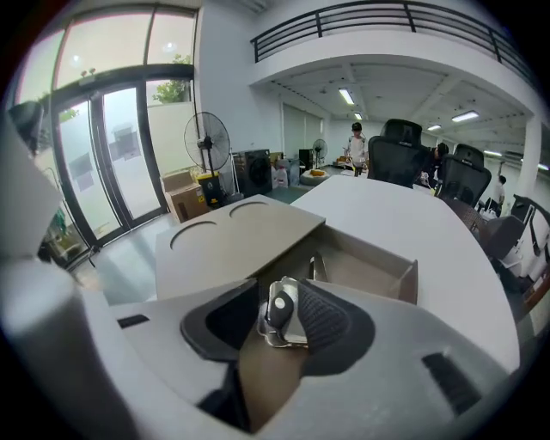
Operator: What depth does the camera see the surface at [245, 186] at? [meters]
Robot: 2.26 metres
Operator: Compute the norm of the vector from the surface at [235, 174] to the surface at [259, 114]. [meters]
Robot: 1.76 metres
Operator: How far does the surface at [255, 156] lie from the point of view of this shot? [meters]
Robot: 2.14 metres
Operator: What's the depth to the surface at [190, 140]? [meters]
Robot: 2.00 metres
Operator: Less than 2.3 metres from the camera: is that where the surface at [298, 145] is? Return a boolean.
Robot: False
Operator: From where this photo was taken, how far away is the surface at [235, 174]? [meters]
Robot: 2.26 metres
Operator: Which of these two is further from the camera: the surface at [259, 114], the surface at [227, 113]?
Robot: The surface at [259, 114]
